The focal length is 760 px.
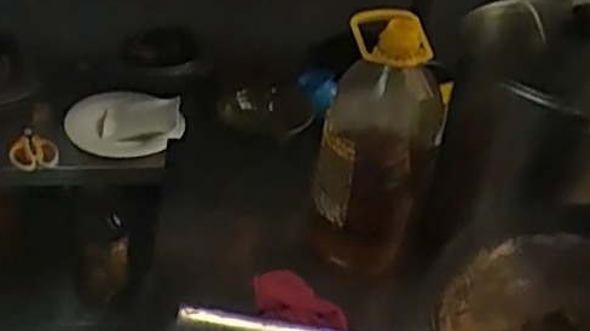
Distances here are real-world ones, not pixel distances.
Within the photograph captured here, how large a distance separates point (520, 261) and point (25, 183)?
3.433ft

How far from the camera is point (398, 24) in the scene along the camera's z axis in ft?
3.137

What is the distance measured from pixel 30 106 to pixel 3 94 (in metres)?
0.058

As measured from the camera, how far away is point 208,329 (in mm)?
490

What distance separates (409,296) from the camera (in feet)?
3.741

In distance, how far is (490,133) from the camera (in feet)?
3.697

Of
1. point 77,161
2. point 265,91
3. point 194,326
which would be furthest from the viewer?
point 265,91

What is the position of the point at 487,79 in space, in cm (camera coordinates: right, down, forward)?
(28.3, -12.7, 113.5)

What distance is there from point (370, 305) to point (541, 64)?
1.416 ft

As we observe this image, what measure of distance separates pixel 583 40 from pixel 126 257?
100.4 cm

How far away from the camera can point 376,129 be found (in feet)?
3.344

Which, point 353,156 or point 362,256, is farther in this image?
point 362,256

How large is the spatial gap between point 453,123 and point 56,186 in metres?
0.821

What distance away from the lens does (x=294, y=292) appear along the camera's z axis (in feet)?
3.295

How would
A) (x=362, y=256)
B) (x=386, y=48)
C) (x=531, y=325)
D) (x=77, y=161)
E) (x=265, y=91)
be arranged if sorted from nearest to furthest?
(x=531, y=325), (x=386, y=48), (x=362, y=256), (x=77, y=161), (x=265, y=91)

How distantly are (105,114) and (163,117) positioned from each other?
118mm

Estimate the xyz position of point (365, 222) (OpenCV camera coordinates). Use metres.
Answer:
(0.097, 0.079, 1.056)

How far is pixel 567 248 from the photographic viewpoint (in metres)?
0.811

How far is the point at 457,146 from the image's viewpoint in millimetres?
1159

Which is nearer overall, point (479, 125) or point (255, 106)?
point (479, 125)

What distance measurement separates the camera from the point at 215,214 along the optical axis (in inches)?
58.61

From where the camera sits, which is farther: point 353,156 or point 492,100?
point 492,100

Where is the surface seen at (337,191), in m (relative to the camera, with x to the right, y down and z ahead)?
(0.058, 0.035, 1.027)
